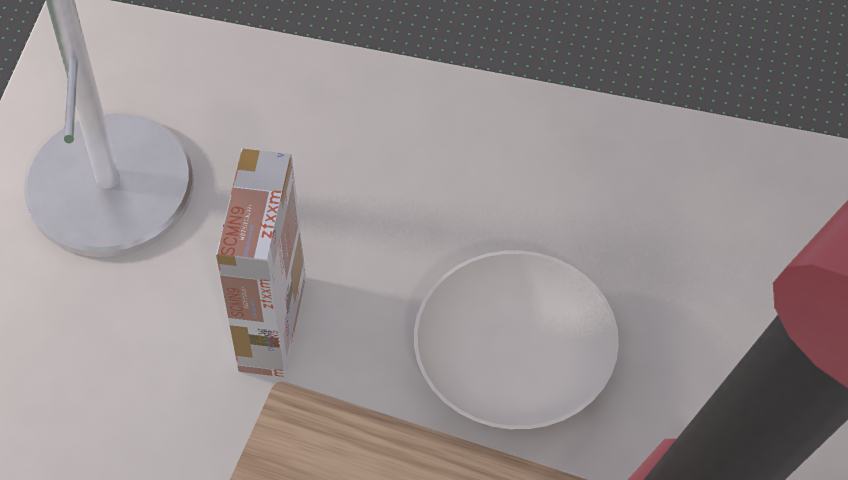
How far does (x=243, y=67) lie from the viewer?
160.6 centimetres

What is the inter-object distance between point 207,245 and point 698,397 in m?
0.416

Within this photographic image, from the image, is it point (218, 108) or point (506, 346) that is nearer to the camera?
point (506, 346)

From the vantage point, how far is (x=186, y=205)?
1.521m

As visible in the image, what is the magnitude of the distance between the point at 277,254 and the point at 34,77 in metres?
0.386

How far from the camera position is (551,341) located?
145.3cm

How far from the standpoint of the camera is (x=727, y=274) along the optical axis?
4.890 ft

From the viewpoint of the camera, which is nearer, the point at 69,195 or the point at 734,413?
the point at 734,413

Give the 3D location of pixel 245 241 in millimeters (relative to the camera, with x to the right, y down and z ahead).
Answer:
(-126, 1, 1303)

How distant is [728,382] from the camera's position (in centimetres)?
103.1

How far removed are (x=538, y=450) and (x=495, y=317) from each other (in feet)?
0.391

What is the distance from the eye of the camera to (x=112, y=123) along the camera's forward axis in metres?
1.558

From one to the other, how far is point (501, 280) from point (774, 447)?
485 mm

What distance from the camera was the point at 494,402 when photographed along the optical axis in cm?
142.5

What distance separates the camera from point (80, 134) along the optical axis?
61.09 inches

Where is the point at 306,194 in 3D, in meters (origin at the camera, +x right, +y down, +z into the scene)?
(-0.098, -0.038, 1.535)

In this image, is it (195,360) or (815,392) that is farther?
(195,360)
